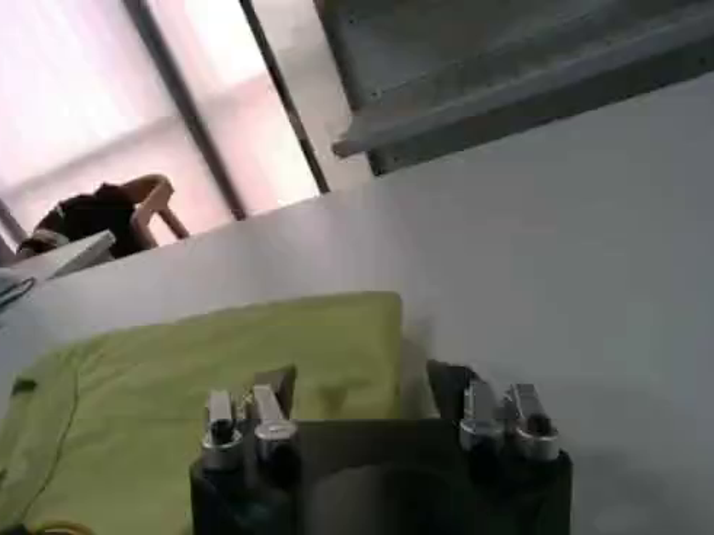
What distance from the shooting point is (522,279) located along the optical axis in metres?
0.28

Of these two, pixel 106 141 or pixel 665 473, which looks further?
pixel 106 141

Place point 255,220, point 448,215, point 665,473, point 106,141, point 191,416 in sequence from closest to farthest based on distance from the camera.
point 665,473
point 191,416
point 448,215
point 255,220
point 106,141

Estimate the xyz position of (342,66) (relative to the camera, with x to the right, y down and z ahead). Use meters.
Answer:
(-0.041, -0.563, 1.355)

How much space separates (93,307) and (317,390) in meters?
0.42

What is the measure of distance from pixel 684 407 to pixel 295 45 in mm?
1611

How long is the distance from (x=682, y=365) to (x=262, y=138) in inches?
68.53

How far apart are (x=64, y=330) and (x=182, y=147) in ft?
5.00

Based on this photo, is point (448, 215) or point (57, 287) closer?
point (448, 215)

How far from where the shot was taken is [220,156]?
1865 mm

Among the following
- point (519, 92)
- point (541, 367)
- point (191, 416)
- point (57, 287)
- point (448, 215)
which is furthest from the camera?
point (519, 92)

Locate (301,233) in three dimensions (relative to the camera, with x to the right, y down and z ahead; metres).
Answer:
(-0.056, -0.035, 0.491)

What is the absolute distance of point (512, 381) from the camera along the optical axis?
0.21 m

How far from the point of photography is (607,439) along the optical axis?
0.17 meters

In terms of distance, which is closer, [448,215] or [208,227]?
[448,215]

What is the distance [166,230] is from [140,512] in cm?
206.5

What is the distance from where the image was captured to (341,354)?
9.77 inches

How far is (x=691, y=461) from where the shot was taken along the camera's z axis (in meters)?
0.15

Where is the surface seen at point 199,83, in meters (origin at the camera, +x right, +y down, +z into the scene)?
(-0.566, -0.660, 1.734)

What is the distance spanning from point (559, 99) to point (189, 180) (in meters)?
1.41

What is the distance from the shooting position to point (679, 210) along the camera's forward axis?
276mm

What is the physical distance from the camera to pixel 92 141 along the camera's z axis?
6.473 ft

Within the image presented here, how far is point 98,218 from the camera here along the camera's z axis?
178.5cm
